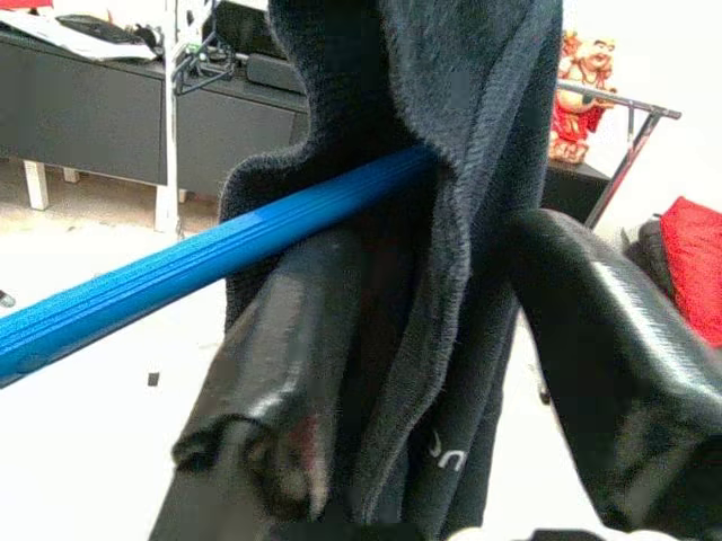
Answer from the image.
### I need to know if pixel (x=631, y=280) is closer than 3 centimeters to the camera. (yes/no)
no

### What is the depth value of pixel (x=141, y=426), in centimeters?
86.1 centimeters

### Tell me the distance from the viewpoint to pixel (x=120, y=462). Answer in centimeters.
81.4 centimeters

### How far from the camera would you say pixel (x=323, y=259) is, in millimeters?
78 millimeters

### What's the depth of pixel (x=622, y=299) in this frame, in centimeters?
6.2 centimeters

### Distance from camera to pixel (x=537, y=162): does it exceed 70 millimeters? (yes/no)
yes

